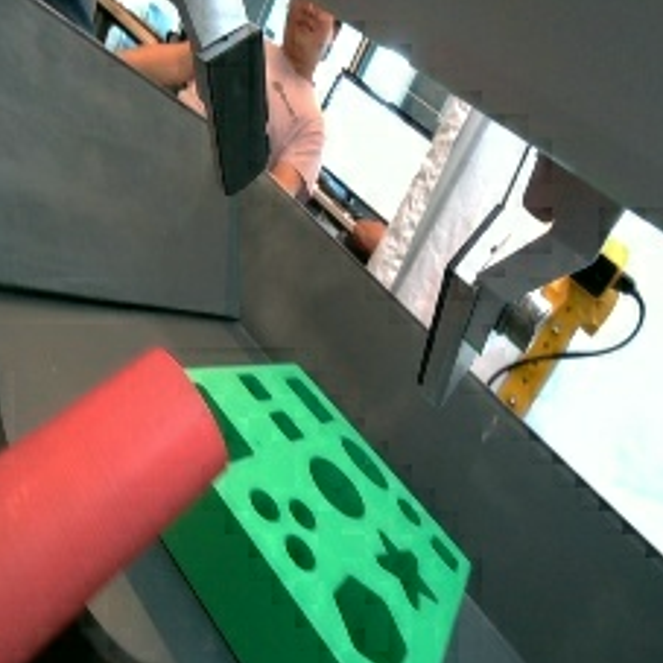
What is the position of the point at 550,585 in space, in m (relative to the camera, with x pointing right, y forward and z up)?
(0.227, 0.475, -0.198)

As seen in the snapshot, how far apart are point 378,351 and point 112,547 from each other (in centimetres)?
44.8

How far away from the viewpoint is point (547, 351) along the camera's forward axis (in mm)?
553

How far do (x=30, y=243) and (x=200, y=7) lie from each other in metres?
0.32

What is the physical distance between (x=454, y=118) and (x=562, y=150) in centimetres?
58.7

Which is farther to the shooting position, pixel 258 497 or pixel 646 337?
pixel 646 337

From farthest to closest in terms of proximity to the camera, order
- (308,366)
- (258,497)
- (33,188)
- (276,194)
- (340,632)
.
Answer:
1. (276,194)
2. (308,366)
3. (33,188)
4. (258,497)
5. (340,632)

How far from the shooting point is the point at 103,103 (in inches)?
18.07

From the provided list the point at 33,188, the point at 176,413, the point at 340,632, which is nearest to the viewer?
the point at 176,413

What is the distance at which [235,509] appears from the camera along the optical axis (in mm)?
261

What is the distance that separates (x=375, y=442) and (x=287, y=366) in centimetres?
14.3

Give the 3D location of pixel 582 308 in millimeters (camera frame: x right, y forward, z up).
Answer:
(290, 538, 20)

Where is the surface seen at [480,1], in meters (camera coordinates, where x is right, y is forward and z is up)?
(0.021, 0.065, 0.035)

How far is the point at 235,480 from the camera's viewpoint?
28.1cm

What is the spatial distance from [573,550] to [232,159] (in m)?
0.48

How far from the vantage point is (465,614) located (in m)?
0.46

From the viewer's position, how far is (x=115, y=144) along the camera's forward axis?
0.47 m

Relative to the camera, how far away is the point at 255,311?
62.3 cm

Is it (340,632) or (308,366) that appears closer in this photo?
(340,632)

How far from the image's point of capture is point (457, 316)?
111 millimetres

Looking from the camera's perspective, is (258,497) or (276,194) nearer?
(258,497)

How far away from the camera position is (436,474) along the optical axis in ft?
1.73

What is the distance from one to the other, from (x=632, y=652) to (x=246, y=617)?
40.6 cm
